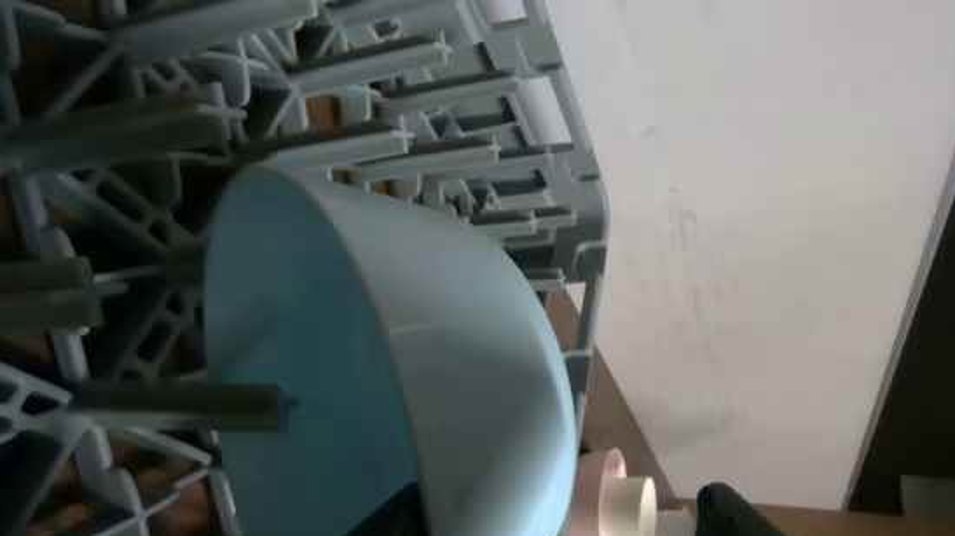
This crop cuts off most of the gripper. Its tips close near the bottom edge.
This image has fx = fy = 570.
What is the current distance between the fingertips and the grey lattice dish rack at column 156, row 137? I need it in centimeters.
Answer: It measures 13.7cm.
